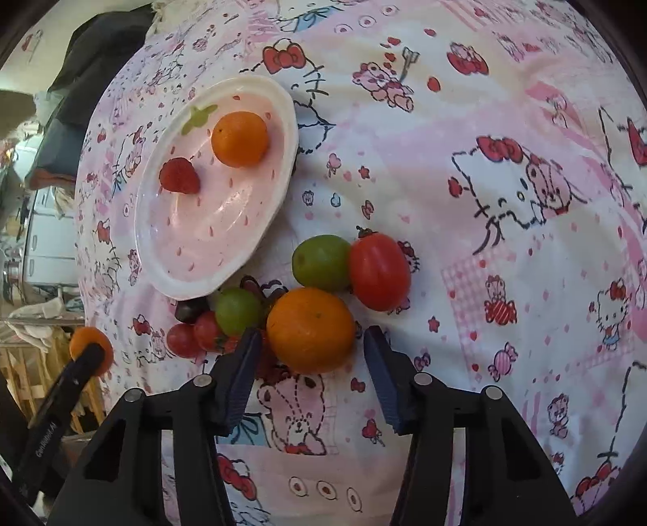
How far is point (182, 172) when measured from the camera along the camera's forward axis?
0.190 m

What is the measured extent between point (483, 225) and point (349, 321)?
76 mm

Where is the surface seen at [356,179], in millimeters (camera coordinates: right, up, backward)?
(22, 46, -121)

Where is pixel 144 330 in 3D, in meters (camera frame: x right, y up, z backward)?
(-0.179, -0.065, -0.215)

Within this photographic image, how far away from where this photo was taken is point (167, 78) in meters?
0.259

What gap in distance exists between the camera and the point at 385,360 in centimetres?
8.7

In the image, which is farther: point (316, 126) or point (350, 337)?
point (316, 126)

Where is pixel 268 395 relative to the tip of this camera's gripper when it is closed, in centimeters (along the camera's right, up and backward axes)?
(-2.9, -4.0, -0.8)

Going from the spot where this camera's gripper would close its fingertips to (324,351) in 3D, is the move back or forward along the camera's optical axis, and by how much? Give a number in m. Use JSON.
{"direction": "back", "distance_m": 0.022}

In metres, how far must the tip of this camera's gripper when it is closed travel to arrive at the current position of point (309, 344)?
0.023

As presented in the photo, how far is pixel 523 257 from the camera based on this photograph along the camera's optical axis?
0.079 metres

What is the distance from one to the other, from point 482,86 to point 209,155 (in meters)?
0.227

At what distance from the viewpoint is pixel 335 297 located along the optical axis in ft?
0.394

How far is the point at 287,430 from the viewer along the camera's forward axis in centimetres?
12.8

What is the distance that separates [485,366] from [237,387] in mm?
103

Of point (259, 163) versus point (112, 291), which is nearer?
point (259, 163)

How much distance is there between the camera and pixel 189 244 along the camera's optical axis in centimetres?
20.3

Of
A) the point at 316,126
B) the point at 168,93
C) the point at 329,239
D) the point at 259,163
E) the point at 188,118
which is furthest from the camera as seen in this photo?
the point at 168,93

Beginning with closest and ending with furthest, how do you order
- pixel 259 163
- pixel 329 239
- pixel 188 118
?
pixel 329 239
pixel 259 163
pixel 188 118

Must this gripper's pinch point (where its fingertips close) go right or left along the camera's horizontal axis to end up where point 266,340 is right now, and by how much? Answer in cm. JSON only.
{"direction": "left", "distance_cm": 2.8}

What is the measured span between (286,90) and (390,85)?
71 mm

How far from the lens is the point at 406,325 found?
4.35 inches

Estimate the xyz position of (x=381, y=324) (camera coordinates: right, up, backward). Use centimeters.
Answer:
(3.4, -2.7, -11.8)

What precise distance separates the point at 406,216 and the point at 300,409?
11.9 centimetres

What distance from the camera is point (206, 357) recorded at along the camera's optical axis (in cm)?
17.8

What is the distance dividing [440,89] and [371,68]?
48 millimetres

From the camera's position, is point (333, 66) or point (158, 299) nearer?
point (333, 66)
